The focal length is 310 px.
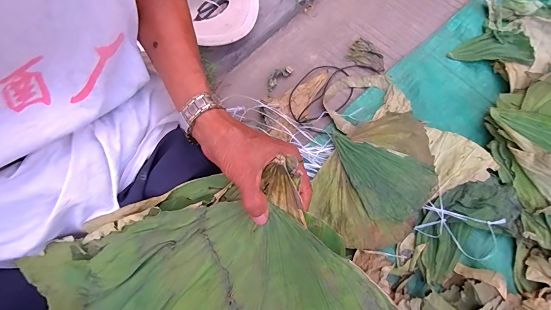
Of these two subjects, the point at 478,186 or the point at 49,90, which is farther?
the point at 478,186

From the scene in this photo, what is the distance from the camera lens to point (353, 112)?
0.782 metres

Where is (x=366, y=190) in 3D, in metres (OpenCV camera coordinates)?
(0.209, 0.082, 0.701)

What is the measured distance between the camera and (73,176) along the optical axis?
0.958ft

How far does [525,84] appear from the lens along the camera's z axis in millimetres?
745

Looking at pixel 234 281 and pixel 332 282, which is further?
pixel 234 281

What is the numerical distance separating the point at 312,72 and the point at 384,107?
214 millimetres

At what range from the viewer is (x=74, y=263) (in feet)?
0.981

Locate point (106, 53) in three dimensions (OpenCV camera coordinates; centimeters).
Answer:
(-14.1, -8.5, 25.5)

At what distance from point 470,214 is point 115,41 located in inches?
27.76

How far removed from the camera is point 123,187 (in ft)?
1.084

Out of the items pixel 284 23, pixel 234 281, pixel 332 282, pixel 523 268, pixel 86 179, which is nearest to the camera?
pixel 332 282

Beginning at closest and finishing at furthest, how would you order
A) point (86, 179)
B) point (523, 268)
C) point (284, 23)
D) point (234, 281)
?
point (234, 281) < point (86, 179) < point (523, 268) < point (284, 23)

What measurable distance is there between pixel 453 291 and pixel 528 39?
66.4 centimetres

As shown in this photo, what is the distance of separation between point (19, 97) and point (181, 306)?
213 millimetres

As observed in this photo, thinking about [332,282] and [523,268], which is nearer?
[332,282]

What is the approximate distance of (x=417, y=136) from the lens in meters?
0.721

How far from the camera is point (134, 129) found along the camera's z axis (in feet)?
1.085

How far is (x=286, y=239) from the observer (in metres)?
0.267

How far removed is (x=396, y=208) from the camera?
679 millimetres

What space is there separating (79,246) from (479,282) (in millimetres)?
681

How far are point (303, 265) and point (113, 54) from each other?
243mm

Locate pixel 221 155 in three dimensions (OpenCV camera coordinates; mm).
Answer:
(-47, 0, 271)
